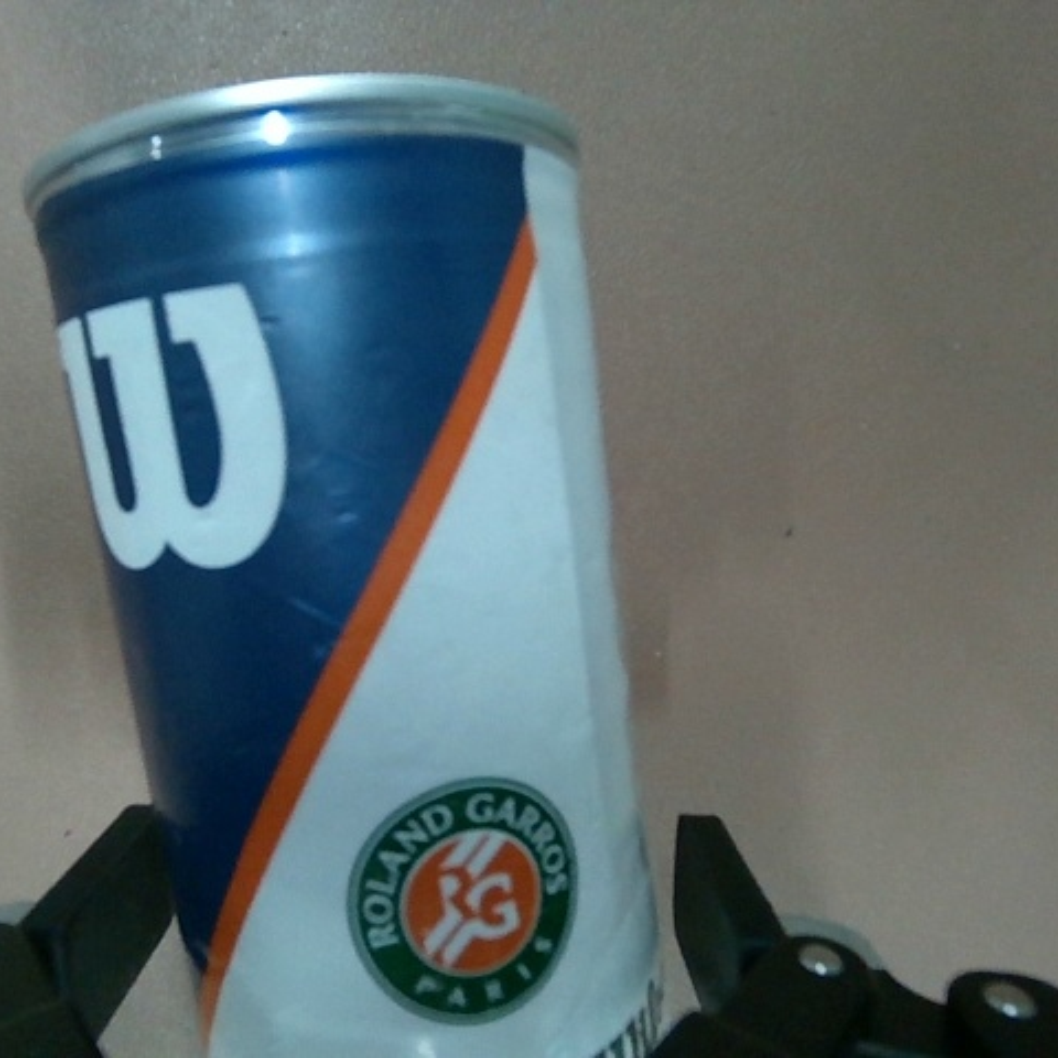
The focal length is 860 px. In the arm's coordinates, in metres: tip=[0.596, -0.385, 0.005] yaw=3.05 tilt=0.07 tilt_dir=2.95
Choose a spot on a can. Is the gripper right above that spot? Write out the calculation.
Can: pixel (322, 287)
Where the gripper would land: (424, 831)
Error right in the image ≈ -0.008 m
Error up in the image ≈ 0.096 m
Image right, in the arm's axes = (cos(yaw), sin(yaw)) = (cos(3.05), sin(3.05)) = (-0.996, 0.091)
Image up, in the arm's axes = (-sin(yaw), cos(yaw)) = (-0.091, -0.996)
Move = error right * image right + error up * image up = -0.008 * (-0.996, 0.091) + 0.096 * (-0.091, -0.996) = (-0.001, -0.096) m
New position = tip + move = (0.596, -0.385) + (-0.001, -0.096) = (0.595, -0.481) m
Length of the move = sqrt((-0.001)^2 + (-0.096)^2) = 0.096 m
Lined up (within 0.02 m)? 0.096 >= 0.02, so no
